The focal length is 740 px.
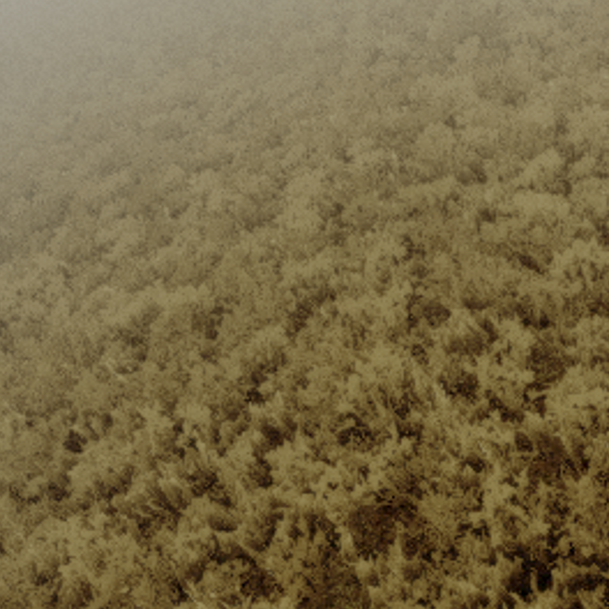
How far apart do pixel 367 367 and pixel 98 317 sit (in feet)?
15.0

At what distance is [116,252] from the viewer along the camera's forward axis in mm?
10874

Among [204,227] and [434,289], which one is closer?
[434,289]

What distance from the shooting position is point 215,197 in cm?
1076

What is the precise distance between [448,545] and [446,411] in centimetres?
112

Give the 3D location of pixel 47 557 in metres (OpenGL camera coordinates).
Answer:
(-2.23, -2.11, -7.12)

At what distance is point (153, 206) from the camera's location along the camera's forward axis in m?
11.7

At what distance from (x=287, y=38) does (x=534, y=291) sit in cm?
1171

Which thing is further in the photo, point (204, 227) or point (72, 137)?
point (72, 137)

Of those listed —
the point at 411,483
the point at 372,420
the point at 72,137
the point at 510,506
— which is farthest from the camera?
the point at 72,137

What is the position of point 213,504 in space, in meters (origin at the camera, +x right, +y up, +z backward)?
(-0.76, -1.62, -6.79)

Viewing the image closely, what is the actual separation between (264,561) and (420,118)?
20.5ft

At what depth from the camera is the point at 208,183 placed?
11.2 meters

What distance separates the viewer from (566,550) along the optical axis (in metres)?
5.17

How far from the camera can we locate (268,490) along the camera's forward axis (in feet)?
21.5

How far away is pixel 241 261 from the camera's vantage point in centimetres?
942

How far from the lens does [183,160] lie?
12889 millimetres

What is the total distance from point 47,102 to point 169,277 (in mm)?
13091

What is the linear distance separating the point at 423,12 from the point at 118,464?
33.5 ft

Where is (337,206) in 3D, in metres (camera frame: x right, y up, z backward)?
(0.47, 1.40, -10.11)

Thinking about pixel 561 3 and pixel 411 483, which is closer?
pixel 411 483

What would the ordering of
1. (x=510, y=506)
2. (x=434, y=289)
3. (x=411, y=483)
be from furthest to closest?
(x=434, y=289), (x=411, y=483), (x=510, y=506)

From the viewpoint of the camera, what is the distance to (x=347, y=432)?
7.14 metres
